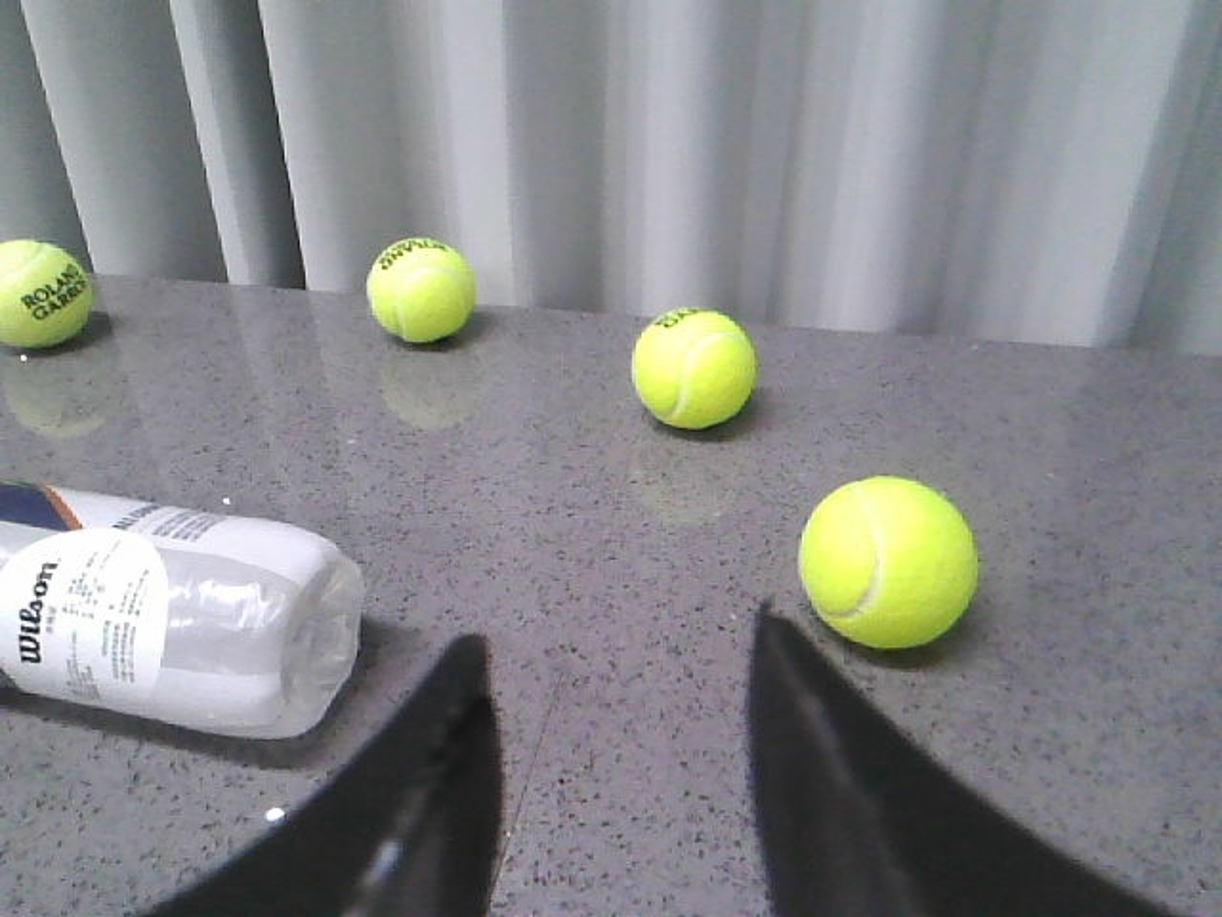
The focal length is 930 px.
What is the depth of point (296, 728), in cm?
32.8
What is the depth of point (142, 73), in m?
0.663
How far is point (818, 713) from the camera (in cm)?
9.0
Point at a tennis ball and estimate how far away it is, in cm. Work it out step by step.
Pixel: (888, 564)
Opposite edges: (800, 562), (976, 562)
Size in the image = 976 − 800 = 176 px
Real size ≈ 6.5 cm
Distance = focal length × real size / size in the image = 930 × 6.5 / 176 = 34.3 cm
